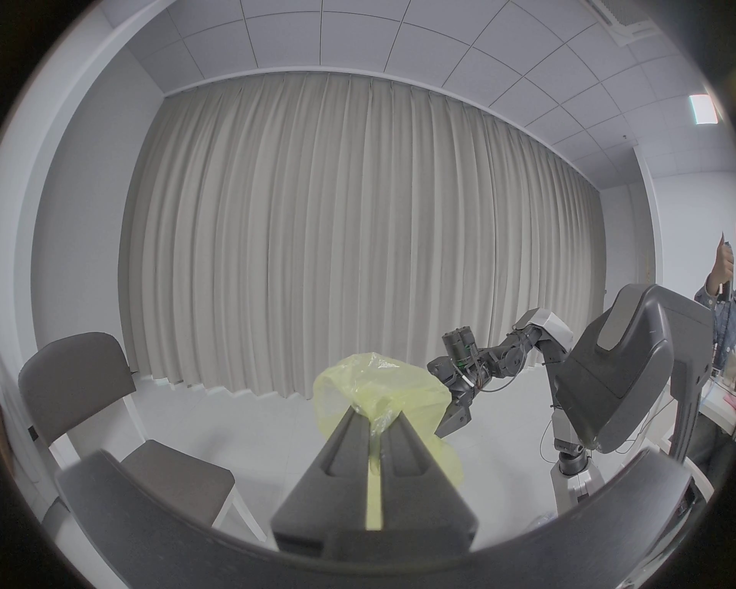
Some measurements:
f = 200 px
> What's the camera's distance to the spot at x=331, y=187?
From the lens, the spot at x=331, y=187 is about 1.29 meters away.
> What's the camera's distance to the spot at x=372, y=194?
From the lens, the spot at x=372, y=194 is about 1.33 meters away.
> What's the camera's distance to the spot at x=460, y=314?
From the lens, the spot at x=460, y=314 is about 1.48 meters away.
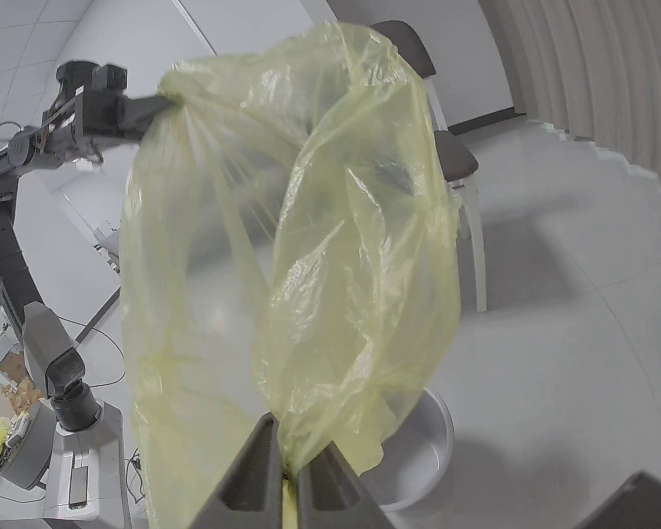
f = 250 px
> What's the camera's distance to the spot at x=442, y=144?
From the lens, the spot at x=442, y=144 is about 0.60 meters away.
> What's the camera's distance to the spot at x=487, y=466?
From the lens, the spot at x=487, y=466 is about 0.39 meters away.
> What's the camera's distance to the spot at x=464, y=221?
From the lens, the spot at x=464, y=221 is about 0.95 meters away.
